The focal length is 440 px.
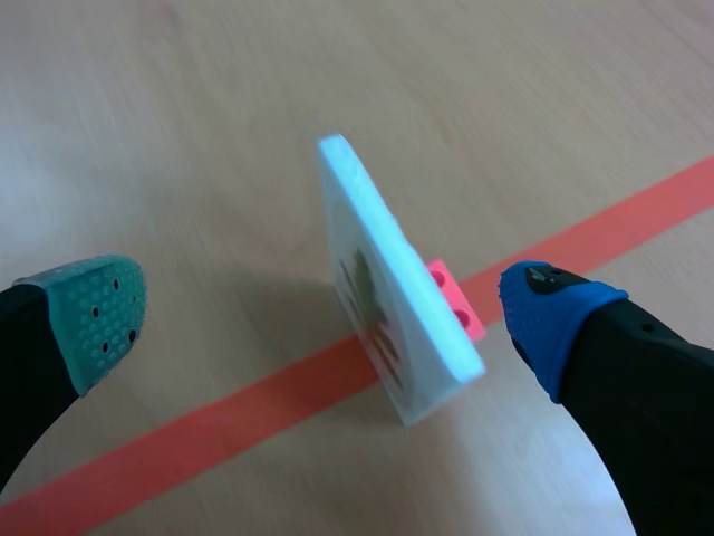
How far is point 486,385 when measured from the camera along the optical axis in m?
0.162

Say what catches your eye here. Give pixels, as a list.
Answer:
- upright white card (391, 317)
- small red studded brick (455, 298)

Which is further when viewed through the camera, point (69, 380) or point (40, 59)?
point (40, 59)

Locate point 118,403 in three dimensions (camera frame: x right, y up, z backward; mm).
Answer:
(-91, -51, -161)

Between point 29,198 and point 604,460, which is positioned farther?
point 29,198

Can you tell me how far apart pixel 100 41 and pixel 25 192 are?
0.100 meters

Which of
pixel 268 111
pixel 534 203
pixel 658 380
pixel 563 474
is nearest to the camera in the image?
pixel 658 380

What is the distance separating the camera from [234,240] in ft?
0.614

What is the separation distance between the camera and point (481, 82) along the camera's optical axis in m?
0.222

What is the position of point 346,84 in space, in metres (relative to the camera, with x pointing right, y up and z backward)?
(-0.009, 0.093, -0.223)

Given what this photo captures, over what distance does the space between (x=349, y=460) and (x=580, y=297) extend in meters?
0.104

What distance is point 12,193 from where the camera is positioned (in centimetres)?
19.9

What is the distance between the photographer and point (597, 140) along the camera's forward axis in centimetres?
20.6

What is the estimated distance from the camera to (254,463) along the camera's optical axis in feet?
0.499

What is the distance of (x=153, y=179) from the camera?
0.661 ft

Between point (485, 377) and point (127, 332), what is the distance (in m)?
0.121

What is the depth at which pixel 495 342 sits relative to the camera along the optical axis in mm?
168

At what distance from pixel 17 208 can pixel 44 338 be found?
15.8cm
